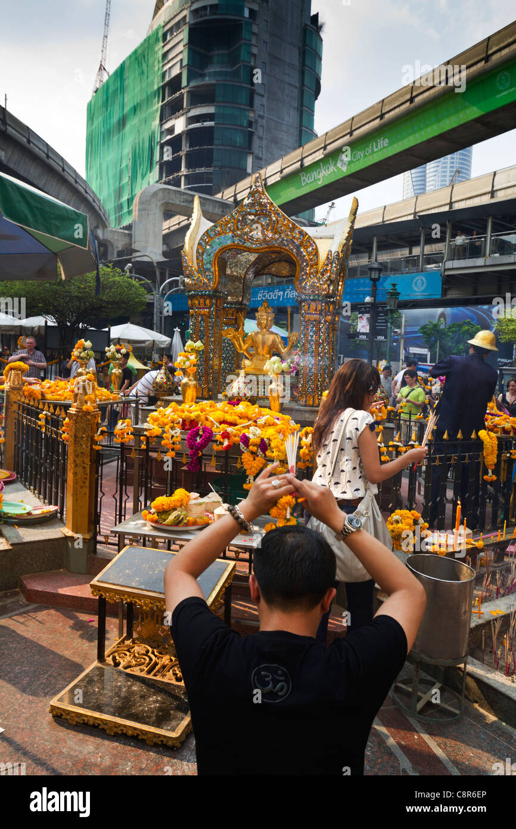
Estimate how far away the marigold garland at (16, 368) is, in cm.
741.0
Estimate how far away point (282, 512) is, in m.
4.13
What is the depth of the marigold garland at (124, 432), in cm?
506.6
